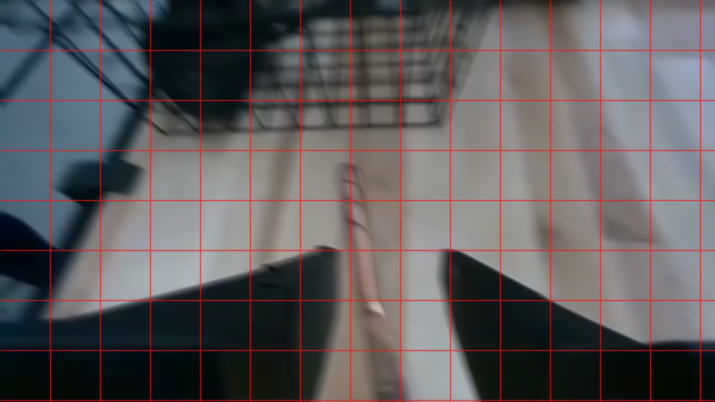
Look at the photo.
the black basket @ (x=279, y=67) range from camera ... 14 inches.
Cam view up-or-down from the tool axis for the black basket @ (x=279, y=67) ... Up.
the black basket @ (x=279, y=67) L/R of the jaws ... Left.
